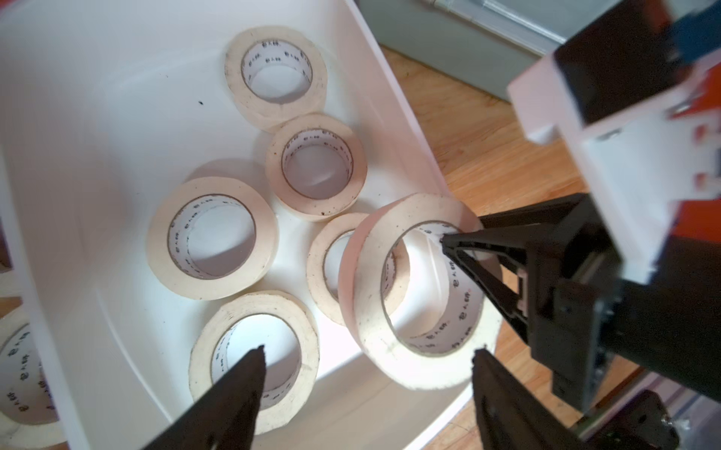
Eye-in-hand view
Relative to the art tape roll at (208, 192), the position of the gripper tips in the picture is lower.
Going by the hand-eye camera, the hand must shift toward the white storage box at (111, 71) up.
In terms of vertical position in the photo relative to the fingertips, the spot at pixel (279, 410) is further down.
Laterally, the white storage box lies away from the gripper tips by 27.8 centimetres to the left.
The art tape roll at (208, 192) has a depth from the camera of 25.7 centimetres.
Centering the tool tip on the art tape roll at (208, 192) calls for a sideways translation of 15.7 centimetres to the left.
